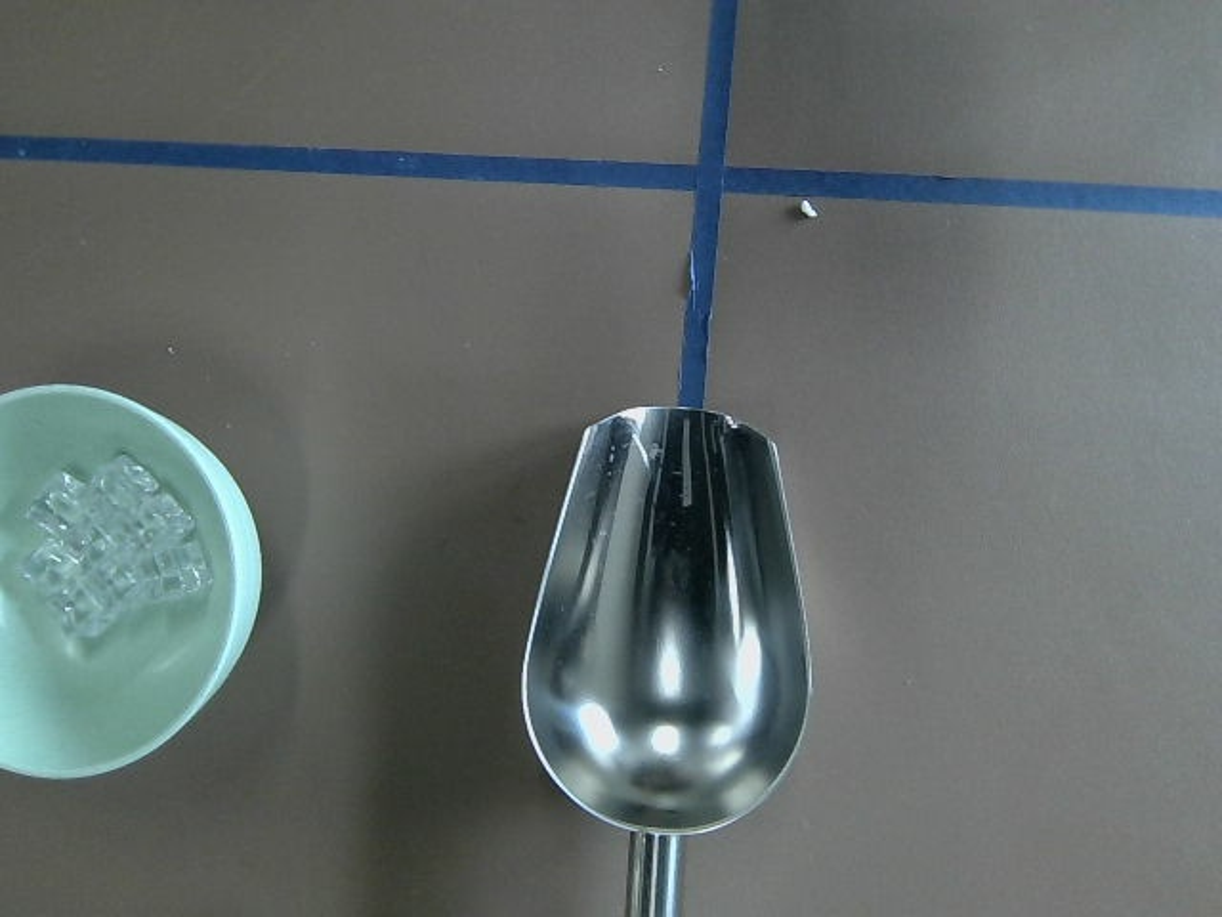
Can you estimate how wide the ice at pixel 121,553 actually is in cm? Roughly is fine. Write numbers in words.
seven centimetres
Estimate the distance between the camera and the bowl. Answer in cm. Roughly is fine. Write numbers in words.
thirty-four centimetres
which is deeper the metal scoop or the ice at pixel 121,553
the ice
